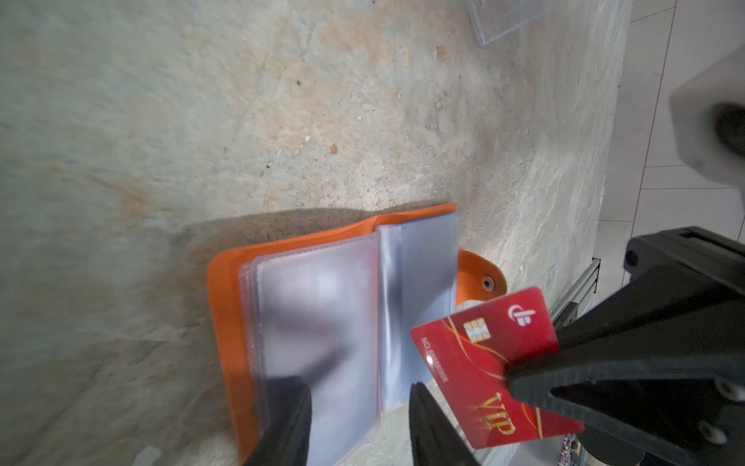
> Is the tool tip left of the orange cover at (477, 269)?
yes
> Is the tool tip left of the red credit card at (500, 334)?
yes
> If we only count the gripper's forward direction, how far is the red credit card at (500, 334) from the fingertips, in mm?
23 mm
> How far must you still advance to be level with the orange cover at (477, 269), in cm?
7.6 cm
